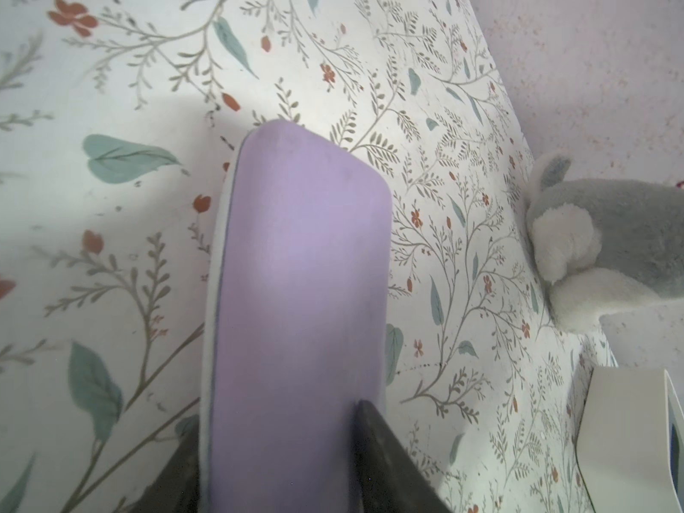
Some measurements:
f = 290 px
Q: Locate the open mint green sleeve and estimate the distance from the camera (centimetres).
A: open mint green sleeve not visible
Q: Depth reading at the lilac oblong sleeve (centimetres)?
A: approximately 8.7 centimetres
